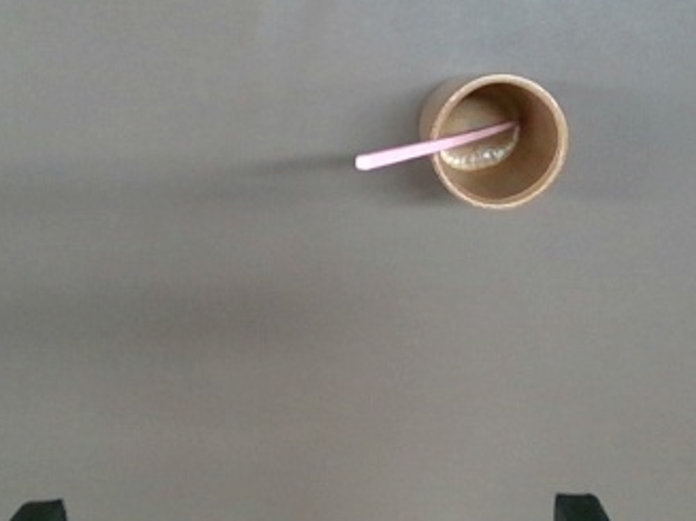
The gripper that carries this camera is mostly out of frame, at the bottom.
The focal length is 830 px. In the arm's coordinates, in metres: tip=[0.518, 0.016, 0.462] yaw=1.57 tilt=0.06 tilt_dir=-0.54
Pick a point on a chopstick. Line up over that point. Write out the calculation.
Chopstick: at (426, 147)
Where the gripper would land: (366, 187)
Gap right in the picture: about 0.041 m
Gap up in the picture: about 0.036 m
Picture right, in the arm's axes = (cos(yaw), sin(yaw)) = (cos(1.57), sin(1.57)) = (0.001, 1.000)
Picture up, in the arm's axes = (-sin(yaw), cos(yaw)) = (-1.000, 0.001)
Move = gap right * picture right + gap up * picture up = 0.041 * (0.001, 1.000) + 0.036 * (-1.000, 0.001) = (-0.036, 0.041) m
Target = tip + move = (0.518, 0.016) + (-0.036, 0.041) = (0.482, 0.057) m
Distance to move = sqrt((-0.036)^2 + 0.041^2) = 0.055 m
Lined up before moving (within 0.02 m)? 0.055 >= 0.02, so no
